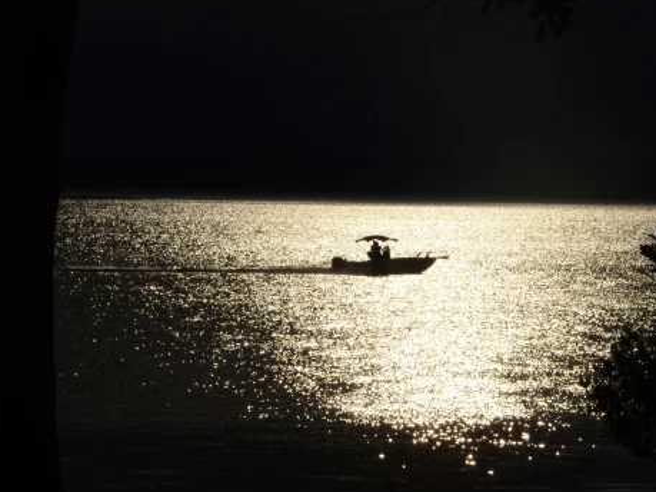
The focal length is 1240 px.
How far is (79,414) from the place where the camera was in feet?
138

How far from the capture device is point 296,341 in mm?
73090

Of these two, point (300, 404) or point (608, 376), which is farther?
point (300, 404)

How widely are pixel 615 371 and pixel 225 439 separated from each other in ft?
79.9

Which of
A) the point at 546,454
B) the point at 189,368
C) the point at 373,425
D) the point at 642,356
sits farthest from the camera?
the point at 189,368

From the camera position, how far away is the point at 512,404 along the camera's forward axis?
4704cm

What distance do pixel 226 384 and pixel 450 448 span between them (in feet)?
59.4

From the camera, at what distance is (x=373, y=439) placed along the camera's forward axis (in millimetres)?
37894

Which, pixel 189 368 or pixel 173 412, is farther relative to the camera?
pixel 189 368

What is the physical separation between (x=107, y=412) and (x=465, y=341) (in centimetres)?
3715

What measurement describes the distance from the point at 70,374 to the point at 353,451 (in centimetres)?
2265

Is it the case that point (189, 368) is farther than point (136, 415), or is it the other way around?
point (189, 368)

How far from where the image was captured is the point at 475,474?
31.5 meters

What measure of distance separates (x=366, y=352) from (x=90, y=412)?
2714 cm

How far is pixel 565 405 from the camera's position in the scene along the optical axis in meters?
45.9

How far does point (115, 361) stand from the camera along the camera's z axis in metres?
60.5

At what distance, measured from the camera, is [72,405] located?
44553 millimetres

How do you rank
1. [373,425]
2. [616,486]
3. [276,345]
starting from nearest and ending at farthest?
[616,486], [373,425], [276,345]

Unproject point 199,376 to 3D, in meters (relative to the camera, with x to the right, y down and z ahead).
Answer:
(-5.64, 5.74, 54.79)

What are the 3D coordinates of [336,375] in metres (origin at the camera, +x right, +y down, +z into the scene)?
(0.39, 5.88, 56.48)

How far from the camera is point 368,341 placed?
244 ft

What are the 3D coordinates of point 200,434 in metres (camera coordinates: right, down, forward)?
(-3.92, 5.80, 38.52)

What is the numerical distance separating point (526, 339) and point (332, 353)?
52.4 ft
